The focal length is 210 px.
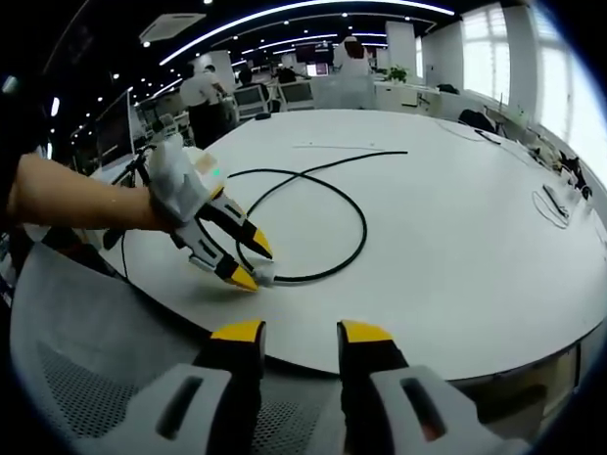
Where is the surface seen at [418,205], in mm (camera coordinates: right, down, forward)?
(219, -42, 349)

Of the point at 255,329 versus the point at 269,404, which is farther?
the point at 269,404

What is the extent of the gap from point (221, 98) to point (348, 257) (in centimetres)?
353.6

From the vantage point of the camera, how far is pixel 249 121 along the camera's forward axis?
3.512ft

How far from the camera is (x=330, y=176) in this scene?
46.0cm

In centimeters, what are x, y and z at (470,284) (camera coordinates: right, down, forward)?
(23.9, 8.0, 21.6)

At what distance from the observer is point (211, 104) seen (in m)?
2.472

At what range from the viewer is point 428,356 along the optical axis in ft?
0.545

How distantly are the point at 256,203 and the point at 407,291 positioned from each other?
32.1 centimetres

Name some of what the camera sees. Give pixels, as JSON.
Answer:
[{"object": "cable", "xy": [364, 226]}]

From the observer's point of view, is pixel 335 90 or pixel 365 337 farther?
pixel 335 90

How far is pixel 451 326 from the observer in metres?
0.183

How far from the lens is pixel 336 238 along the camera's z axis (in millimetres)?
320

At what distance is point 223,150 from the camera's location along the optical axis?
2.422 feet

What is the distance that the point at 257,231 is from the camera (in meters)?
0.279

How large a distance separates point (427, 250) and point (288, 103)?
2603mm

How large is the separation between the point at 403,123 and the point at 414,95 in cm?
451.9

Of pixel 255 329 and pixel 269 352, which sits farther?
pixel 269 352
